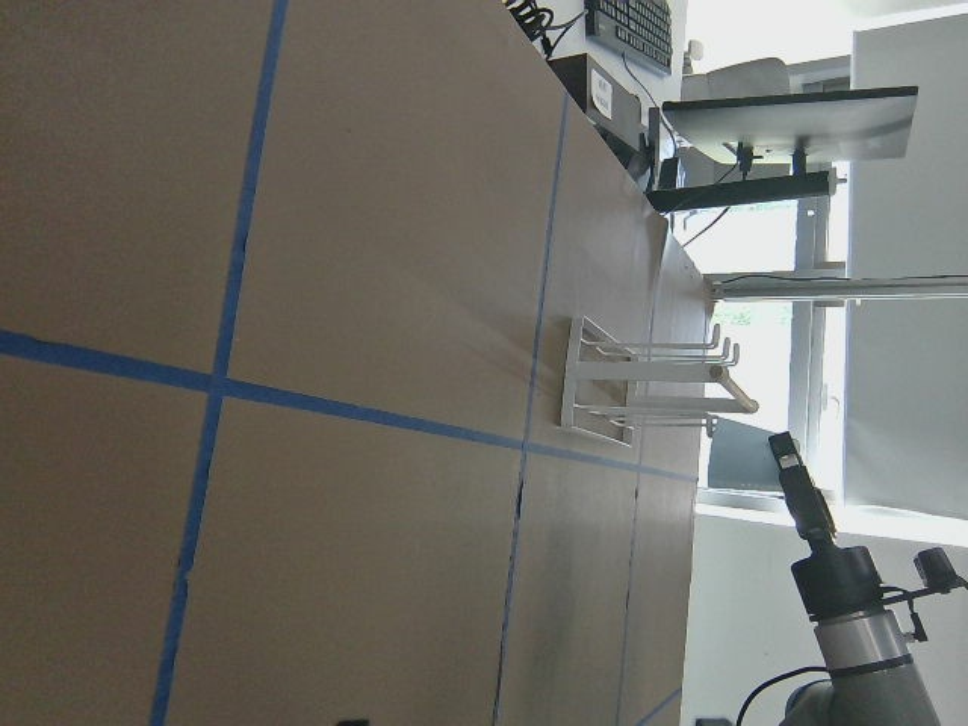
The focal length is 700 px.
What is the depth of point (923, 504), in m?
2.245
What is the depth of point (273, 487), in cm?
42.7
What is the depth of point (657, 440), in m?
1.153
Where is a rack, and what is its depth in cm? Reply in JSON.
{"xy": [607, 400], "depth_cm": 93.6}
